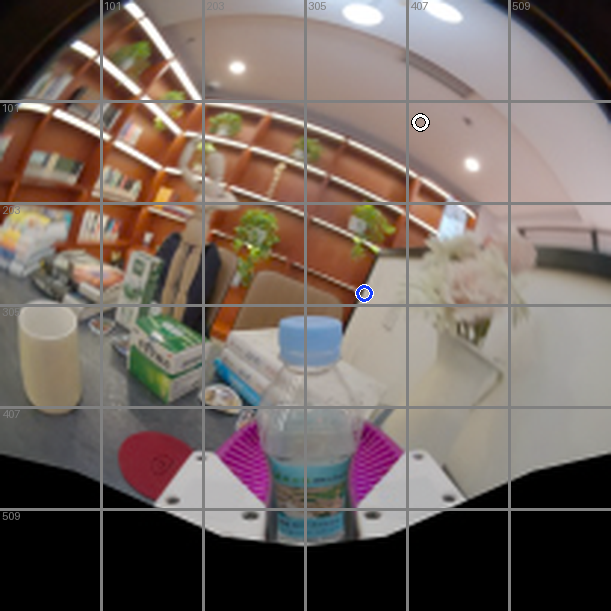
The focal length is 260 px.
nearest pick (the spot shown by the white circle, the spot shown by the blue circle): spot shown by the blue circle
